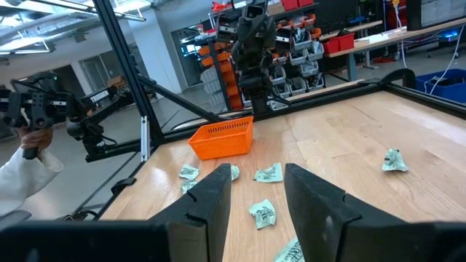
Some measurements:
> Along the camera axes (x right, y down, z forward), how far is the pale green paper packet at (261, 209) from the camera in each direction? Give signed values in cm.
3.9, 11.4, 35.4
